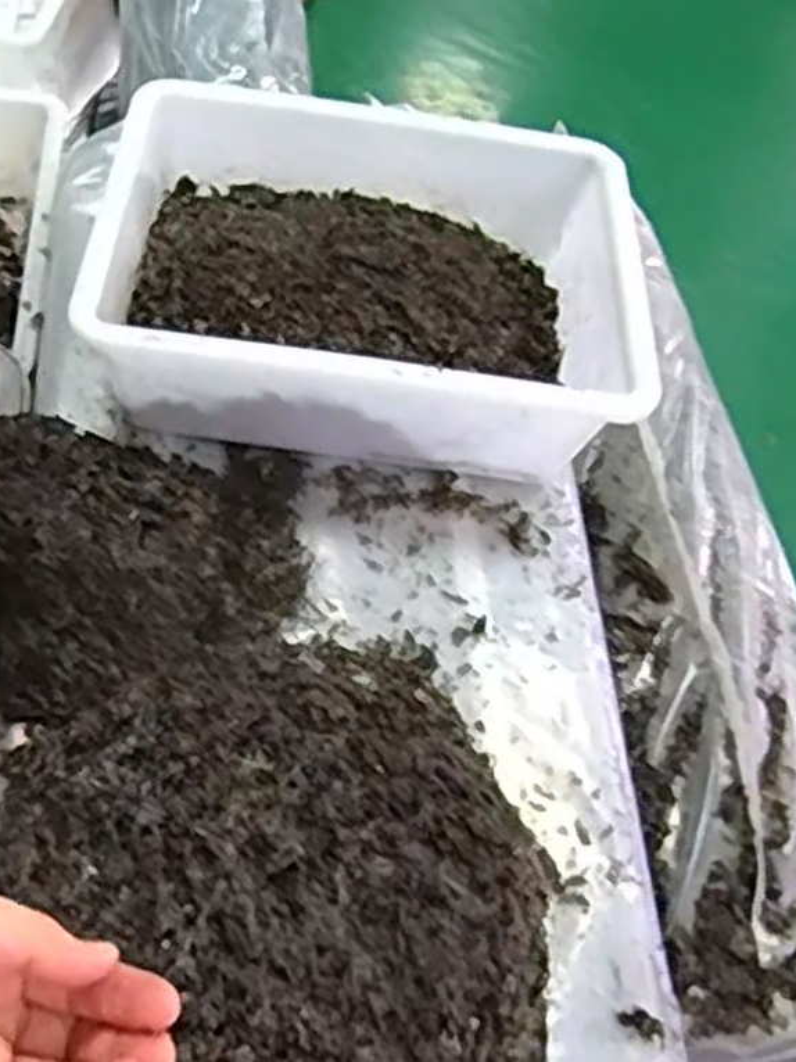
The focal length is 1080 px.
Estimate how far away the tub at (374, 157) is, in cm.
76.4
